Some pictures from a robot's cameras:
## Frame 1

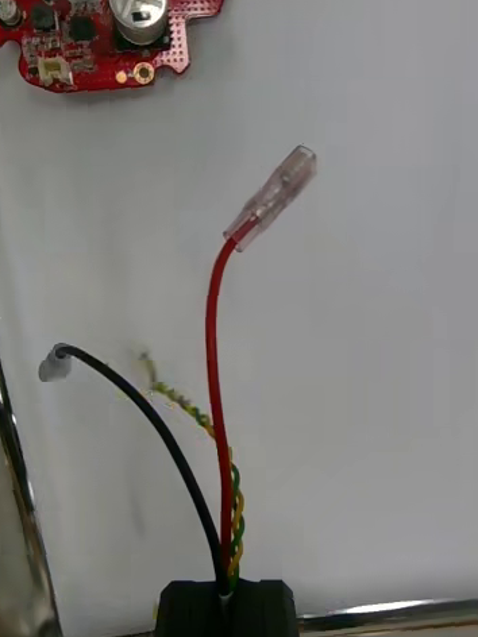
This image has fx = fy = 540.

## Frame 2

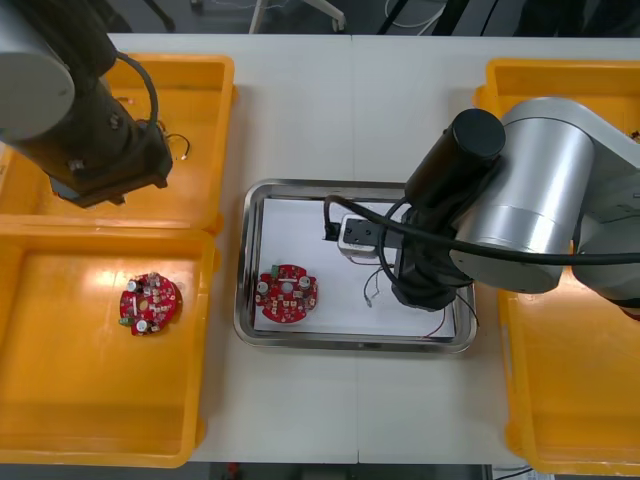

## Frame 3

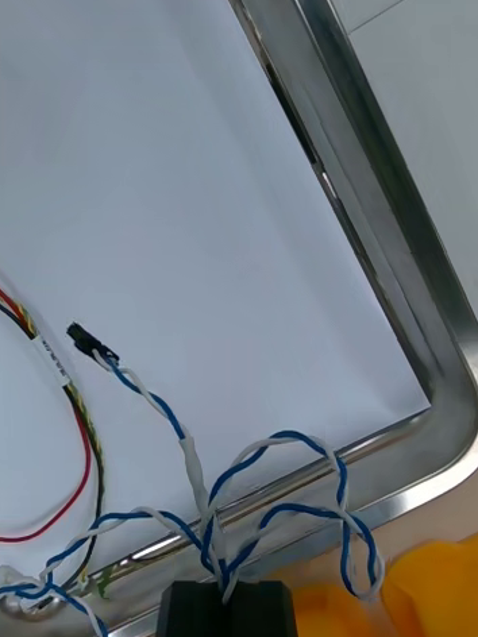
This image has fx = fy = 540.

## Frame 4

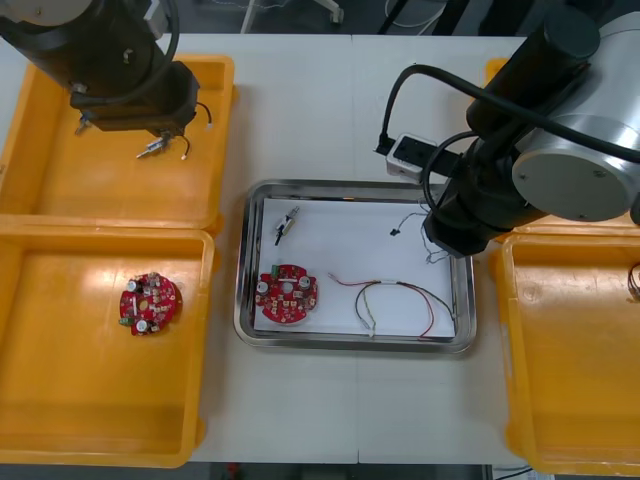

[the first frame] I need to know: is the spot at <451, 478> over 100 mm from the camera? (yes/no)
Yes

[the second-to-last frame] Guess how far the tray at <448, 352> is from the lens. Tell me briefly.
208 mm or so.

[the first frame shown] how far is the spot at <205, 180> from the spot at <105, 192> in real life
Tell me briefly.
It comes to 34 mm.

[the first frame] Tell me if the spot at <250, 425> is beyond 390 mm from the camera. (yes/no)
No

